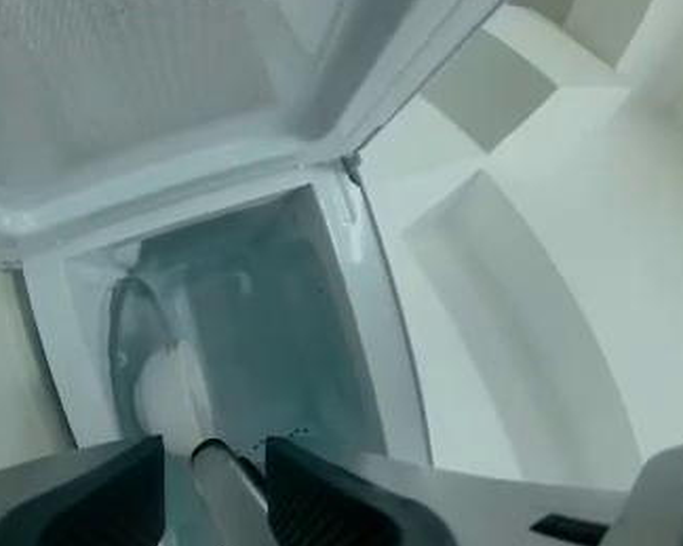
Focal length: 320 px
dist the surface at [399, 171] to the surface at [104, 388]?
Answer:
about 51.8 cm
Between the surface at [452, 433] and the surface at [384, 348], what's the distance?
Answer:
about 43.4 cm
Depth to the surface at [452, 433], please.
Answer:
about 54.8 cm
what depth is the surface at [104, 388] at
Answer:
about 15.7 cm
